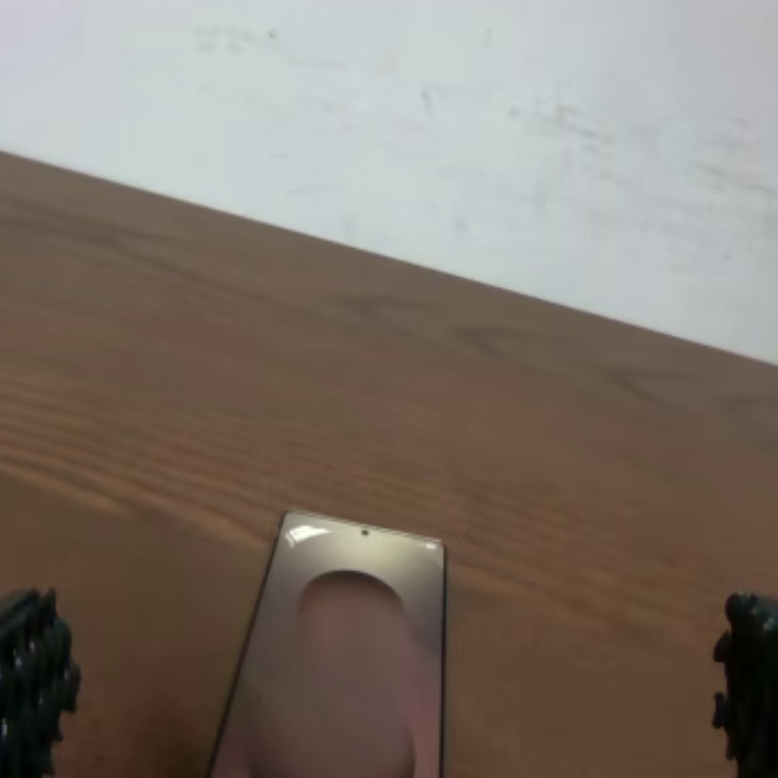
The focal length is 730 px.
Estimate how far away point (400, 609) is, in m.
0.298
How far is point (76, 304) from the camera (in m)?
0.435
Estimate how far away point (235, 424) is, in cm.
38.2
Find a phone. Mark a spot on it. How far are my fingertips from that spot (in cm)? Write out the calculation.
Where the fingertips would meet: pixel (402, 634), depth ≈ 9.5 cm
Phone: pixel (337, 692), depth ≈ 26.1 cm
Forward = object depth - fingertip depth = 26.1 - 9.5 = 16.6 cm
Right of the fingertips ≈ -2.5 cm
Down from the fingertips ≈ 8.0 cm
Distance = √(forward² + right² + down²) = √(16.6² + (-2.5)² + 8.0²) = 18.6 cm
